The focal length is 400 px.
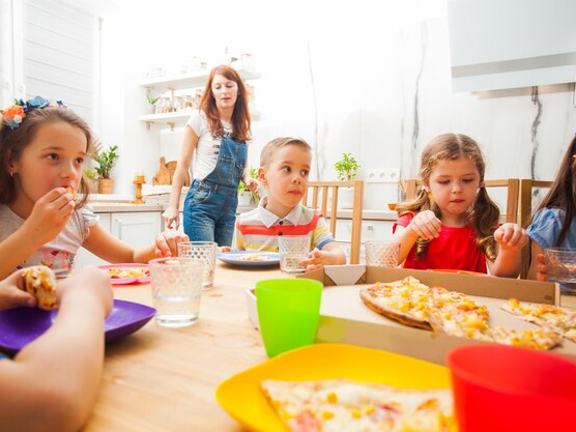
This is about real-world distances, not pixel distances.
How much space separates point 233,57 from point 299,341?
11.5 feet

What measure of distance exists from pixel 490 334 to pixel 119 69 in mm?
4248

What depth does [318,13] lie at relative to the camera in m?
3.57

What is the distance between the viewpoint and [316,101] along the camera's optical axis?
3.62m

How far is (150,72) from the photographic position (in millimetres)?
4103

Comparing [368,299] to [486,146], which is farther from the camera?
[486,146]

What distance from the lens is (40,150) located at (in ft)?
3.91

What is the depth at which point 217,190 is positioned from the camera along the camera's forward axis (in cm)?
262

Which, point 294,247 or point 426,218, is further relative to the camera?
point 426,218

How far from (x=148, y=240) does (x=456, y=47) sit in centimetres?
282

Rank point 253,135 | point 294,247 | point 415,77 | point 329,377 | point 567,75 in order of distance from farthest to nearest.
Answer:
point 253,135 → point 415,77 → point 567,75 → point 294,247 → point 329,377

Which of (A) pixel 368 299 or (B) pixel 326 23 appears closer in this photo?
(A) pixel 368 299

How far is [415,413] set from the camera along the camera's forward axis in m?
0.37

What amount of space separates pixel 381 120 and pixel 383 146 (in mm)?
215

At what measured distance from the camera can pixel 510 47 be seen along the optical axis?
2634 millimetres

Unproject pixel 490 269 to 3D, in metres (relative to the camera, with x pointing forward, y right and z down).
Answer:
(1.52, 0.75, 0.20)

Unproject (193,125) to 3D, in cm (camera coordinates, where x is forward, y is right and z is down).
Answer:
(264, -62, -59)

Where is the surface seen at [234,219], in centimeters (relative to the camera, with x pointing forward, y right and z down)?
(273, -36, 2)

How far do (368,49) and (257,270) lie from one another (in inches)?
108

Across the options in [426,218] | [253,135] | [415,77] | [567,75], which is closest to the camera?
[426,218]

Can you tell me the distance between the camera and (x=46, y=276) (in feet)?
2.01

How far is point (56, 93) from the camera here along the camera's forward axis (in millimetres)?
3654

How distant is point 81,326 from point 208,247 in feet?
1.84
